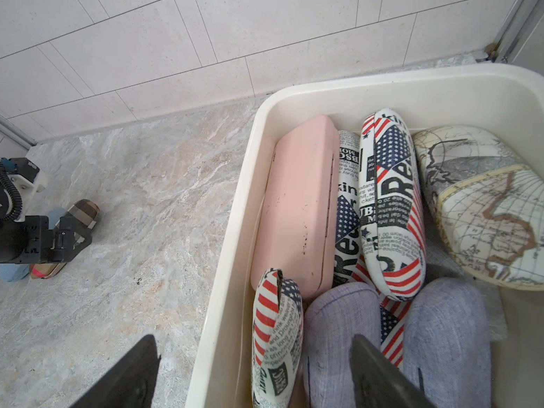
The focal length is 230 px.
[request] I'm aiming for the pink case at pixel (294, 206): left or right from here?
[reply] right
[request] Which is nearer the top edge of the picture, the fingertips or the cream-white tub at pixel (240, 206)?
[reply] the cream-white tub at pixel (240, 206)
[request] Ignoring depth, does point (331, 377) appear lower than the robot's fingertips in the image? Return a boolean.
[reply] true
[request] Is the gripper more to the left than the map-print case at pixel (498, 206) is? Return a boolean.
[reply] true
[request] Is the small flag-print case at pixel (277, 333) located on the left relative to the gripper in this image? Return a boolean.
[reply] false
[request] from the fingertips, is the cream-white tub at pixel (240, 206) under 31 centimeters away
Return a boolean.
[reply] true
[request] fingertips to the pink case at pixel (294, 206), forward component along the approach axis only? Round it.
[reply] approx. 12 centimeters
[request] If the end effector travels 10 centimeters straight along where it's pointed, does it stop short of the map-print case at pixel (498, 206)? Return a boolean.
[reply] false
